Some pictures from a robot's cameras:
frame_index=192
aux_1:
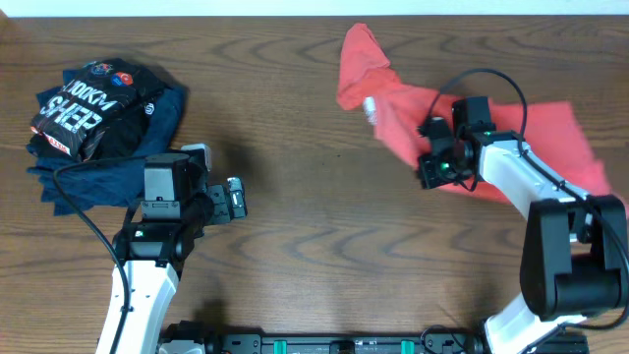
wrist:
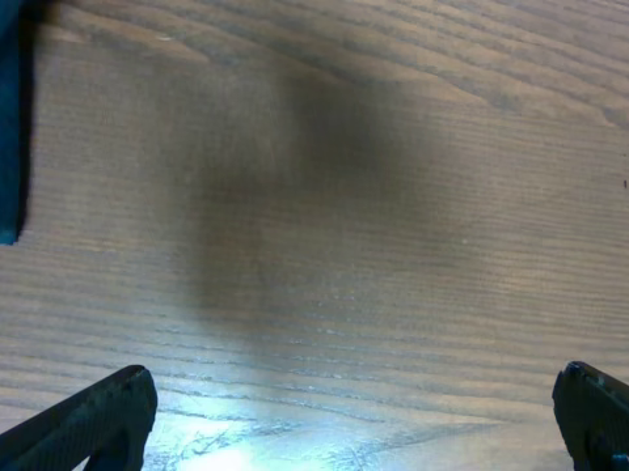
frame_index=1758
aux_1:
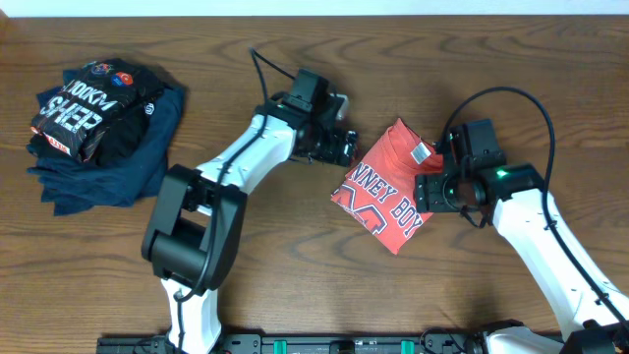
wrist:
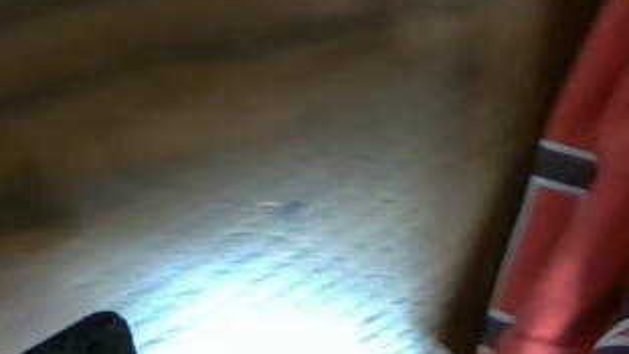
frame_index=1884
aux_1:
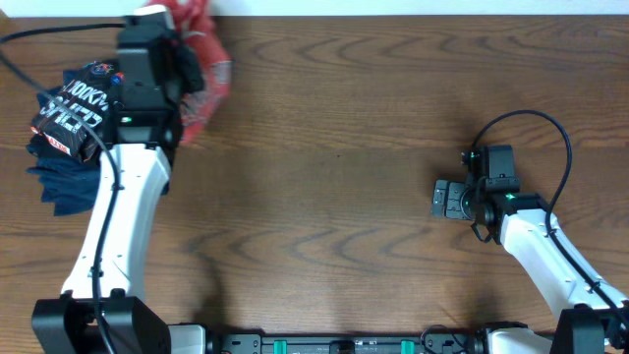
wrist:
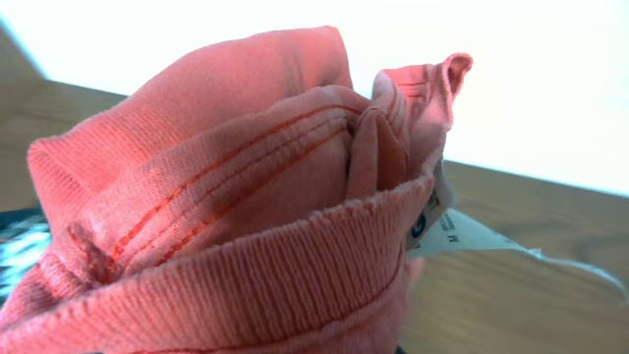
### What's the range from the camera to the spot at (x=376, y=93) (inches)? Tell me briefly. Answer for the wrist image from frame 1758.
5.4 inches or so.

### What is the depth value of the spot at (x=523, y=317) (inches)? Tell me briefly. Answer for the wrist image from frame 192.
Around 9.1 inches.

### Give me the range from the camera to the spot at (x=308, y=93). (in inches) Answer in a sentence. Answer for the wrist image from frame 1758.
That's 5.3 inches.

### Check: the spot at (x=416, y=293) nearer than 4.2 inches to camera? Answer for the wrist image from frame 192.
No.

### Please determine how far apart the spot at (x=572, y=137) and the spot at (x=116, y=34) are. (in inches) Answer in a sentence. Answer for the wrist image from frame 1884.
I'd say 23.6 inches.

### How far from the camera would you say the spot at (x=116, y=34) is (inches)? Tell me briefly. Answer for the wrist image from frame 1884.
Maybe 17.1 inches.

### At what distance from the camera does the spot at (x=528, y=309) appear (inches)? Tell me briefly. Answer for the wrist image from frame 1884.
Maybe 13.8 inches.

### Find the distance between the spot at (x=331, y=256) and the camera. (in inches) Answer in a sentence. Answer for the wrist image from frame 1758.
Its depth is about 5.6 inches.

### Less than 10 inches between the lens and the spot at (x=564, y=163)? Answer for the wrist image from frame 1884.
No.

